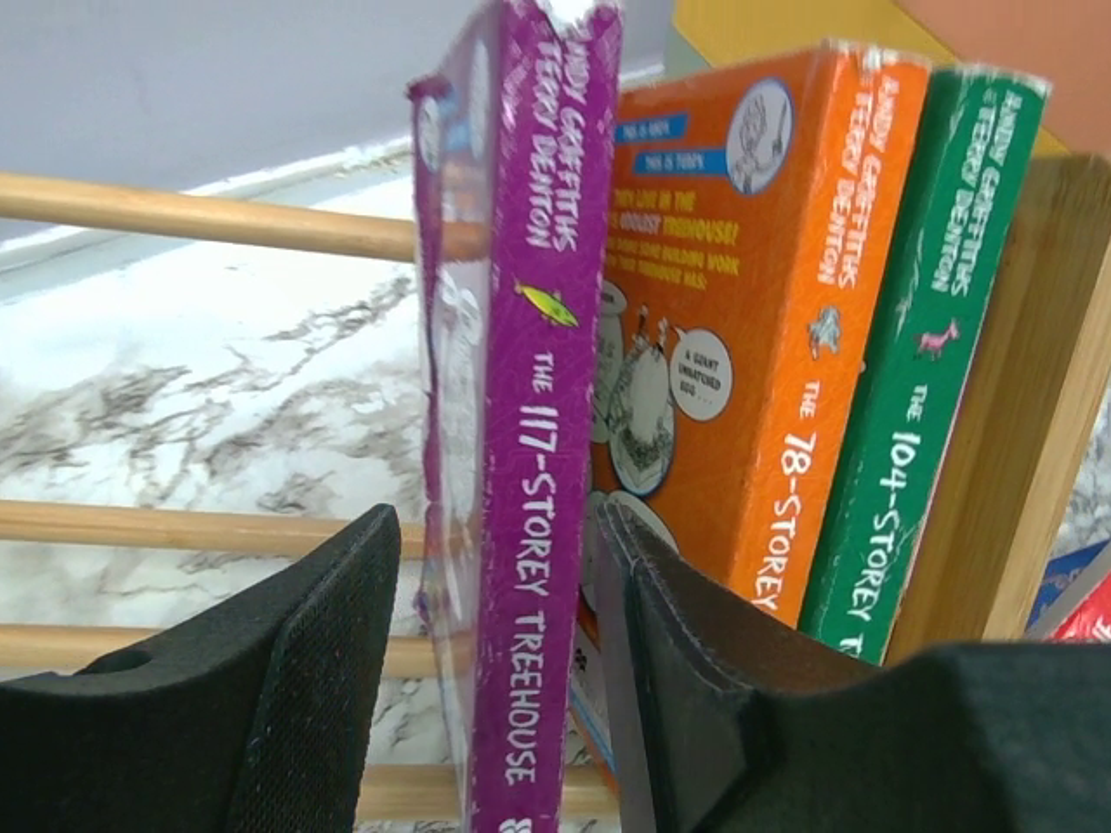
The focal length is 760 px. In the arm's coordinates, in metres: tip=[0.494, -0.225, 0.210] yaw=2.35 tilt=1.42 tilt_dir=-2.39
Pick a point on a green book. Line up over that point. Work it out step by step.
Green book: at (986, 103)
Going straight down, the gripper lands at: (488, 536)
Gap right in the image ≈ 0.088 m
Gap up in the image ≈ 0.069 m
Image right, in the arm's axes = (cos(yaw), sin(yaw)) = (cos(2.35), sin(2.35)) = (-0.703, 0.711)
Image up, in the arm's axes = (-sin(yaw), cos(yaw)) = (-0.711, -0.703)
Move = gap right × image right + gap up × image up = 0.088 × (-0.703, 0.711) + 0.069 × (-0.711, -0.703) = (-0.111, 0.014) m
Goal = tip + move = (0.494, -0.225) + (-0.111, 0.014) = (0.383, -0.211) m
Distance to move = √((-0.111)² + 0.014²) = 0.112 m
Lined up before moving (within 0.02 m)? 0.112 ≥ 0.02, so no
